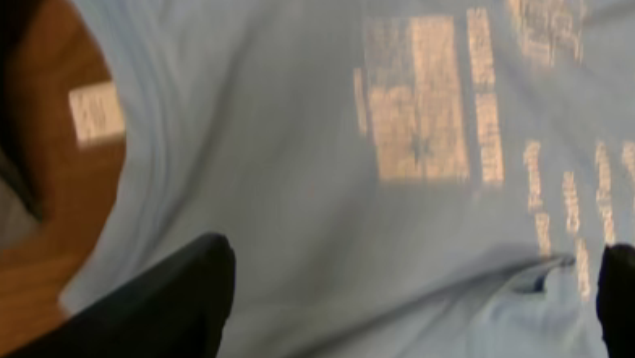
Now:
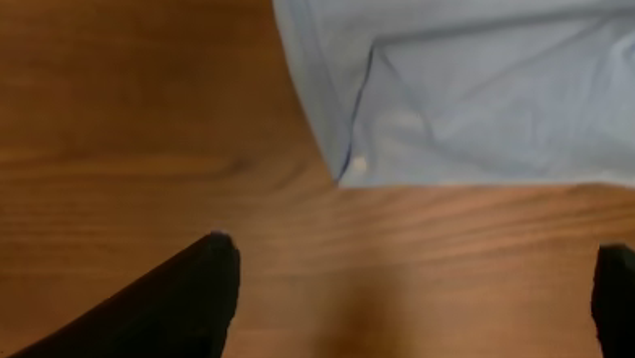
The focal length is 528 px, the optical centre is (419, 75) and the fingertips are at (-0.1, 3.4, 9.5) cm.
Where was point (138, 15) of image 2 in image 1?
out of view
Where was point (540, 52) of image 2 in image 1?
[402, 348]
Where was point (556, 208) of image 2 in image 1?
out of view
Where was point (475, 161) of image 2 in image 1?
out of view
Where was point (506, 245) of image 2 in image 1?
out of view
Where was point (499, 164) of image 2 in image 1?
out of view
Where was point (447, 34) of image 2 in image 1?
out of view
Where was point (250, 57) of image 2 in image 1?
out of view
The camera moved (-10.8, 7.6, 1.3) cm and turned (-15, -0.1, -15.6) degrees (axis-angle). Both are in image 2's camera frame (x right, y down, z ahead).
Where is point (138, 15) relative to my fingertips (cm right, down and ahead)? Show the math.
In image 1: out of view, so can't triangulate
Depth ≈ 27.8 cm
Right of the camera = (x − centre x) × depth ÷ focal length = (138 − 419) × 27.8 ÷ 528 = -14.8 cm
Down from the camera = (y − centre y) × depth ÷ focal length = (15 − 75) × 27.8 ÷ 528 = -3.2 cm
From the fingertips = (right, down, depth) − fingertips = (-14.8, -3.2, 27.8) − (-0.1, 3.4, 9.5) = (-14.7, -6.6, 18.3) cm
Between the fingers? no
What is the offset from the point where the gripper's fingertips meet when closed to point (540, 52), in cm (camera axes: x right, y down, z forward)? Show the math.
In image 1: (402, 348)
Lens distortion: small
With the camera's turn undone = (402, 348) rotated by (15, 0.1, 15.6) degrees = (356, 179)
Shift in x = 356 − 540 = -184 px
Pixels from centre = 356 − 419 = -63 px
Depth = (focal length × move right − pixels from centre × move ahead) ÷ shift = (528 × (-10.8) − (-63) × 1.3) ÷ (-184) = (-5702.4 − (-81.9)) ÷ (-184) = -5620.5 ÷ (-184) = 30.5 cm
Right of the camera = (x − centre x) × depth ÷ focal length = (540 − 419) × 30.5 ÷ 528 = 7.0 cm
Down from the camera = (y − centre y) × depth ÷ focal length = (52 − 75) × 30.5 ÷ 528 = -1.3 cm
From the fingertips = (right, down, depth) − fingertips = (7.0, -1.3, 30.5) − (-0.1, 3.4, 9.5) = (7.1, -4.7, 21.0) cm
Between the fingers? no
